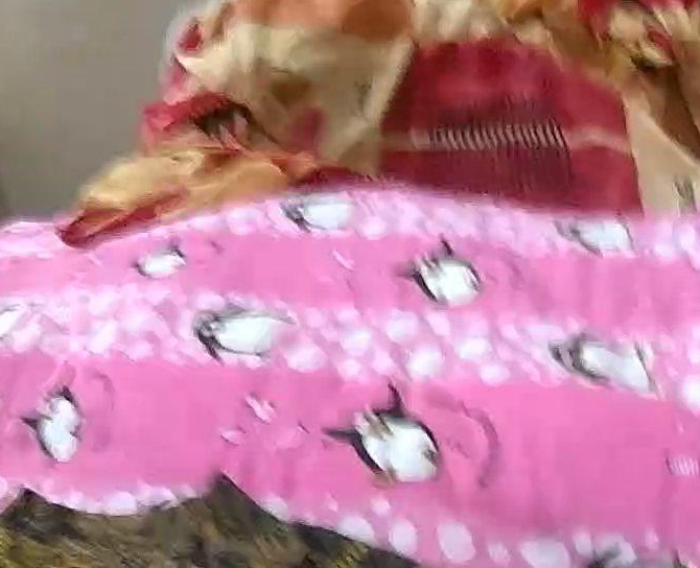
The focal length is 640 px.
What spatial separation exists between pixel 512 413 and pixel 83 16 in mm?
1498

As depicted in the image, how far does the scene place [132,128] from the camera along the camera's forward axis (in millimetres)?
1469

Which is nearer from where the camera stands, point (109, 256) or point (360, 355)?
point (360, 355)

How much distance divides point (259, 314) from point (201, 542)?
0.487 feet

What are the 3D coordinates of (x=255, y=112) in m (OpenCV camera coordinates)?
(-0.103, -0.179, 0.648)

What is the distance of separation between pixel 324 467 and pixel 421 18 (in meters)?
0.594

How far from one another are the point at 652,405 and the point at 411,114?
19.89 inches

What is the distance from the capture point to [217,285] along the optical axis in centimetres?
38.2

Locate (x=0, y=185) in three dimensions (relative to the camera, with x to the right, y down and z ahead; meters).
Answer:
(-1.045, -0.336, 1.687)

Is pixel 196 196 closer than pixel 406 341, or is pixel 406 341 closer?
pixel 406 341

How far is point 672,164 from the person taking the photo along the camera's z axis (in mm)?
591

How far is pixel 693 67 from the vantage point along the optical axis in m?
0.626

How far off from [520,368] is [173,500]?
0.535ft

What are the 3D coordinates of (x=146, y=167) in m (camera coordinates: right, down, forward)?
(-0.188, -0.110, 0.562)

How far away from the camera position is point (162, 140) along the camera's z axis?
24.50 inches

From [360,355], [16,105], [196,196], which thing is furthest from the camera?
[16,105]

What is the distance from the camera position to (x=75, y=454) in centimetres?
29.7

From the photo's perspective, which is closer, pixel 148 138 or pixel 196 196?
pixel 196 196

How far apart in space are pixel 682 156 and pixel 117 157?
1.320 metres

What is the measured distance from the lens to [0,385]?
34.6 cm

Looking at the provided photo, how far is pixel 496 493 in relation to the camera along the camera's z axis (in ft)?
0.727

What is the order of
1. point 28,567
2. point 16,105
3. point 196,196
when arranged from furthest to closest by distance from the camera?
point 16,105
point 196,196
point 28,567

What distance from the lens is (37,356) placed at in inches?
13.94
